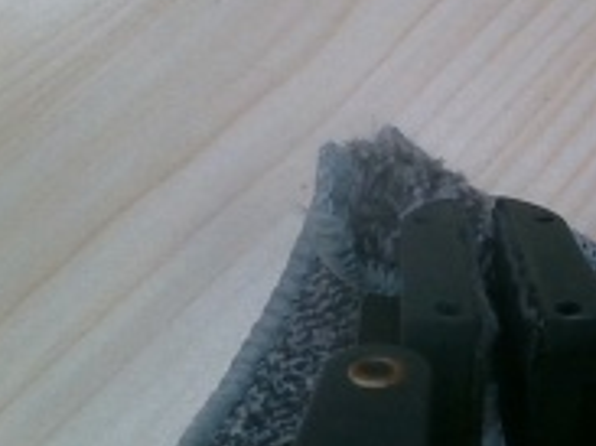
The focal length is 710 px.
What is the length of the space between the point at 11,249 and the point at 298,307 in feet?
0.21

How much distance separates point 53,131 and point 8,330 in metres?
0.04

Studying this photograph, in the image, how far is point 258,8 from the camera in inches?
6.84

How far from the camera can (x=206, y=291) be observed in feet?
0.49

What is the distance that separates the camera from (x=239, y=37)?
17.1cm

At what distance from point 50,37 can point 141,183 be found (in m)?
0.04

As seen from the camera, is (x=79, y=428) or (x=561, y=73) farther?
(x=561, y=73)

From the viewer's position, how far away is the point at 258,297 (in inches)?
5.76

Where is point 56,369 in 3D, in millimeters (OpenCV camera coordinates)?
(-46, 28, 145)

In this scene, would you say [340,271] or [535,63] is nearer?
[340,271]

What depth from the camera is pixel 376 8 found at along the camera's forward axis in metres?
0.17

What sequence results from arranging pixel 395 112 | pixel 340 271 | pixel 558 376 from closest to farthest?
pixel 558 376 < pixel 340 271 < pixel 395 112

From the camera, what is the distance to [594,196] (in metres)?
0.15

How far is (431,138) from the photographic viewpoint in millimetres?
159

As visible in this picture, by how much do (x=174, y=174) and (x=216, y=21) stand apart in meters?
0.04

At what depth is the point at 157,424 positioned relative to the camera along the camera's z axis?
0.14 m

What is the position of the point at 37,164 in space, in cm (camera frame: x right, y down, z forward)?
(-5.5, -1.3, 16.2)
